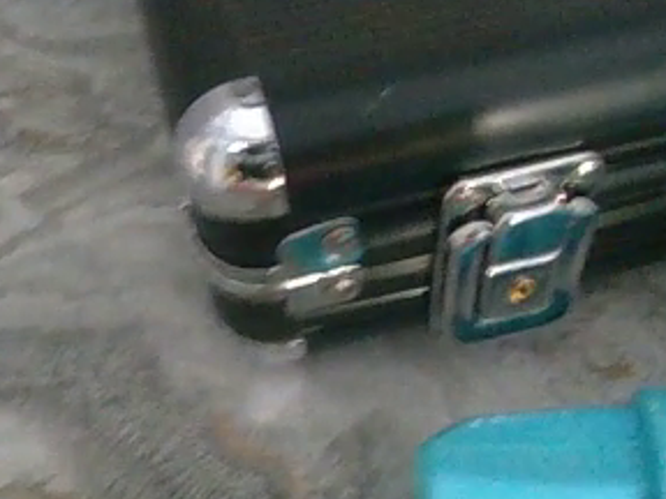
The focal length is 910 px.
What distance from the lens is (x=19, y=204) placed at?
0.217 metres

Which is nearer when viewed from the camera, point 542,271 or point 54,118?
point 542,271

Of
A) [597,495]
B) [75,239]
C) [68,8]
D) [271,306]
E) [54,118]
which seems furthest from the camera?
[68,8]

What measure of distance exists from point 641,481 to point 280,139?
2.95 inches

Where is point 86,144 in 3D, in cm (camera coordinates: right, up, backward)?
(-6.3, 2.6, -22.9)

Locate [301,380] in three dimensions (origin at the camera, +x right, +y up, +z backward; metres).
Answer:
(-0.006, -0.026, -0.182)

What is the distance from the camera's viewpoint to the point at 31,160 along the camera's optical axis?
227mm

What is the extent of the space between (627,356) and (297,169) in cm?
8.5

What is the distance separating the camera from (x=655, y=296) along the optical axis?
190 millimetres

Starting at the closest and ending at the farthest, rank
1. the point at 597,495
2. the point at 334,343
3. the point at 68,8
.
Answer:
the point at 597,495 → the point at 334,343 → the point at 68,8

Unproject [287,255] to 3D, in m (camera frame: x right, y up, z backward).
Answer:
(-0.007, -0.001, -0.148)

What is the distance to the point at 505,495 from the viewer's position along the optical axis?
5.56 inches

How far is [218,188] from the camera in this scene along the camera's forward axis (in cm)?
14.0

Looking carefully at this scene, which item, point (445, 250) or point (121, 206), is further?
point (121, 206)

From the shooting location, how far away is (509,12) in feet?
0.475

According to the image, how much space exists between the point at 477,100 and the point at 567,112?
0.015m

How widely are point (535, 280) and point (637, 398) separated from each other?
0.026 meters

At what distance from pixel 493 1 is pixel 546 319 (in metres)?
0.059

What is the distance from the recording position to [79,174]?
0.731ft

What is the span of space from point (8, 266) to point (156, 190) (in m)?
0.039

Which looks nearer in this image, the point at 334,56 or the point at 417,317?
the point at 334,56

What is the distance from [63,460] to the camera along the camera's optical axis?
174 millimetres

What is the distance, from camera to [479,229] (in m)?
0.149
